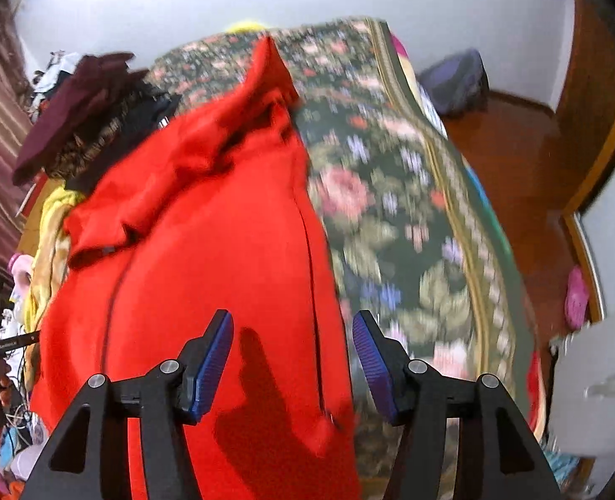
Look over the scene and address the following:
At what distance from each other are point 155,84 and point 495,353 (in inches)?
33.80

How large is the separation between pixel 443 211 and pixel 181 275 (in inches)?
8.45

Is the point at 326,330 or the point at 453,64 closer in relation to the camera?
the point at 326,330

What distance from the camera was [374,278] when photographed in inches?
6.49

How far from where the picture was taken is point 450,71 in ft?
3.00

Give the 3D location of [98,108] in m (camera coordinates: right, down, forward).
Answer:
(-0.319, -0.225, 0.257)

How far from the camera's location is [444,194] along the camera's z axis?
21.7cm

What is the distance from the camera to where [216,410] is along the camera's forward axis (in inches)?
4.46

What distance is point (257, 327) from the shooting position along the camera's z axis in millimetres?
139

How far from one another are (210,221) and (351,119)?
0.19 metres

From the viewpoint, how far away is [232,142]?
0.770 feet

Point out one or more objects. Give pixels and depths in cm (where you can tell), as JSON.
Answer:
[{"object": "floral bedspread", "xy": [404, 226], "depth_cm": 18.9}, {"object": "red garment", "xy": [215, 243], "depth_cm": 17.5}, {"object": "pink slipper", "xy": [577, 298]}, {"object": "wooden floor", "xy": [521, 151]}]

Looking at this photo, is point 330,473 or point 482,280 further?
point 482,280

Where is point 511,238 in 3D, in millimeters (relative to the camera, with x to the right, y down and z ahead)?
(806, -50, 783)

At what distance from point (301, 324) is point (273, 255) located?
0.05 m

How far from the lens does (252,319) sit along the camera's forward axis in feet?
0.46

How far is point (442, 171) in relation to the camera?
240 mm

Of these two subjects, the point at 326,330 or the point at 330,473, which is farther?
the point at 326,330
